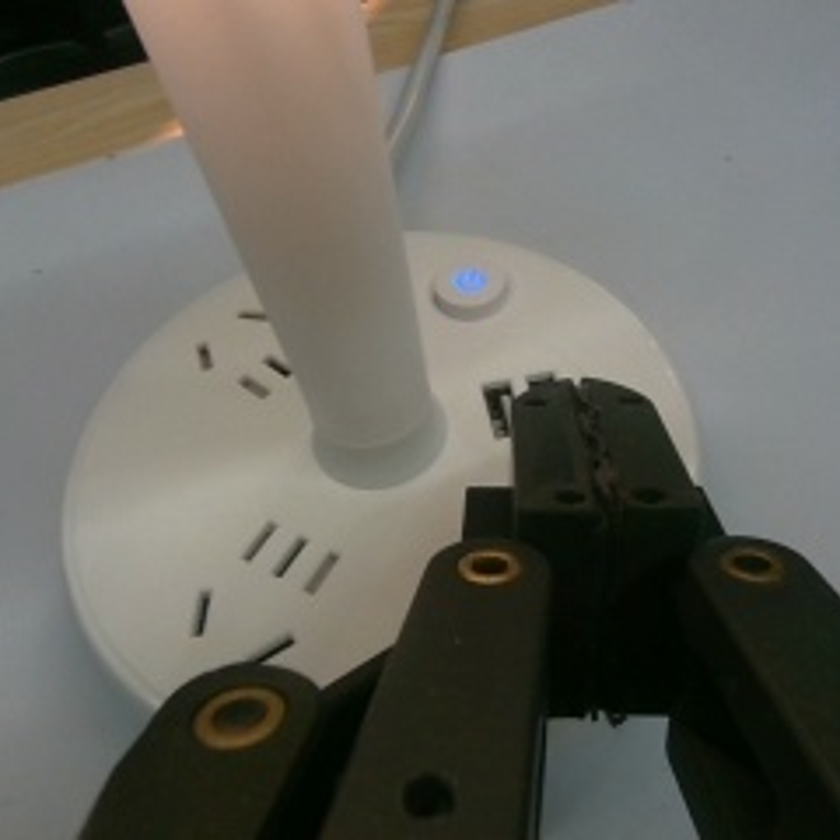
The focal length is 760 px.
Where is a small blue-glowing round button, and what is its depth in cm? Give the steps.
Location: (470, 288)
Endpoints: (432, 290), (505, 290)
Span in the image = 505 - 432 = 73 px
True span ≈ 1.5 cm
Depth = focal length · true span / span in the image = 760 · 1.5 / 73 = 15.6 cm
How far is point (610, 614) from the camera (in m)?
0.08
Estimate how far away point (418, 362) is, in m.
0.12
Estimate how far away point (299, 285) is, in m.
0.10
